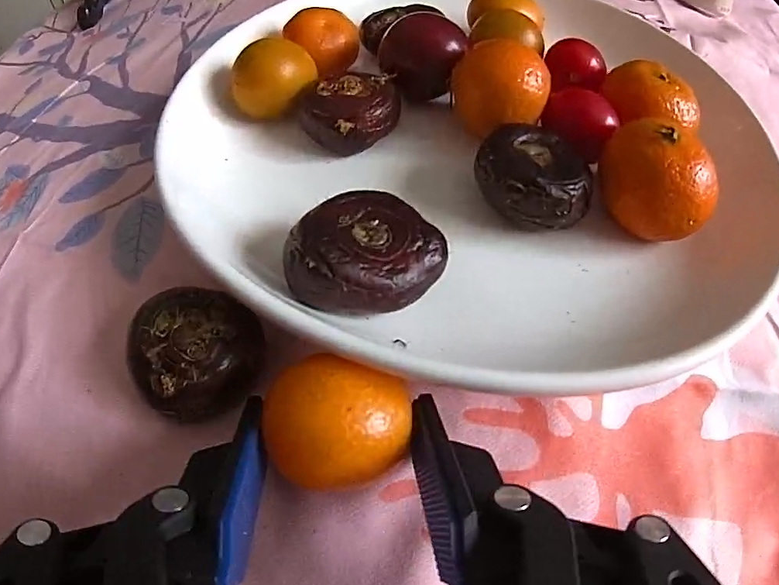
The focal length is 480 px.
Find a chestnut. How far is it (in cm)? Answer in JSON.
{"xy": [193, 344], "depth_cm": 12.6}
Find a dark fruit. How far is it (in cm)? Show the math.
Location: (365, 253)
Edges: (284, 252), (447, 252)
Size in pixels = 447 - 284 = 163 px
Real size ≈ 4.4 cm
Depth = focal length × real size / size in pixels = 480 × 4.4 / 163 = 13.0 cm
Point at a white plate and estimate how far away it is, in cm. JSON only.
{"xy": [584, 309], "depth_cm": 13.2}
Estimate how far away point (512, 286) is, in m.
0.141
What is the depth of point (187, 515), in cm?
7.5
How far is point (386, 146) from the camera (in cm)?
18.4
